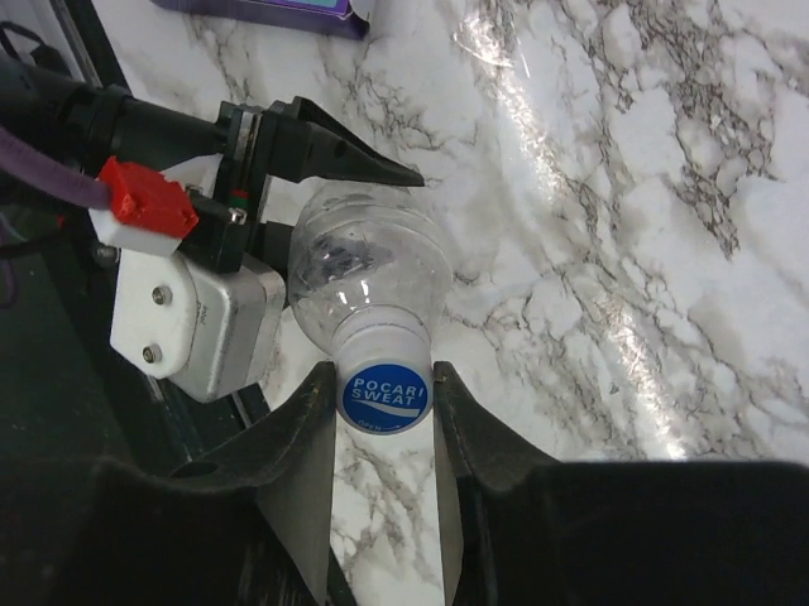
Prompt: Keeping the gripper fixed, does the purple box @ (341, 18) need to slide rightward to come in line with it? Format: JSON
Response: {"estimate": true}

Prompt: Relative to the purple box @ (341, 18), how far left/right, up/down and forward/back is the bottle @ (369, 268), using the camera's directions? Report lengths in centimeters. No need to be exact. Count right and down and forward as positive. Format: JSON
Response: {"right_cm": 3, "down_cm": 18, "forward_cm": -15}

